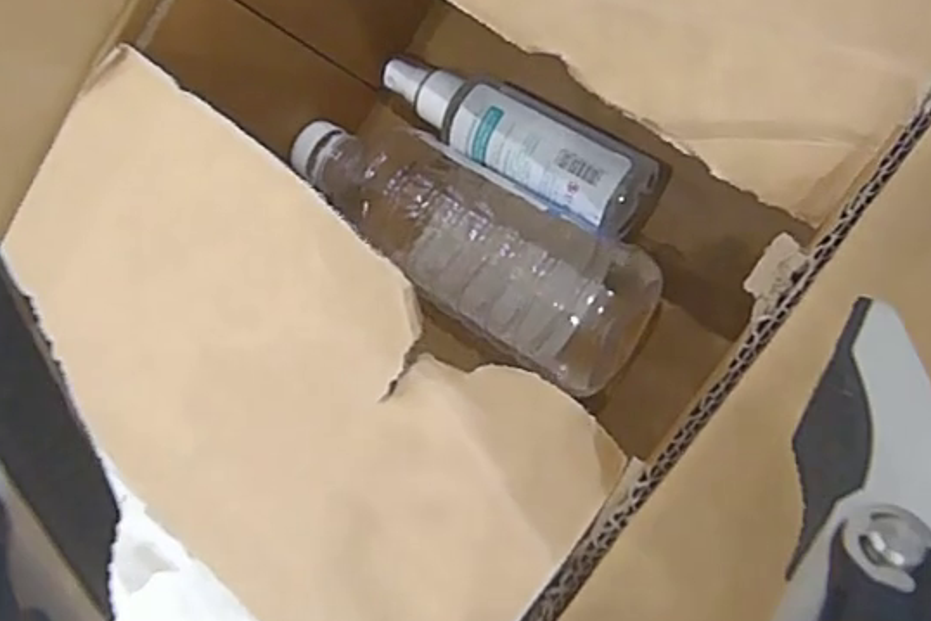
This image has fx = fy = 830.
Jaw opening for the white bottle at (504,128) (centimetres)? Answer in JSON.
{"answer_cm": 3.8}
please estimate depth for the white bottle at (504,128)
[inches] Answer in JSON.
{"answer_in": 14.5}
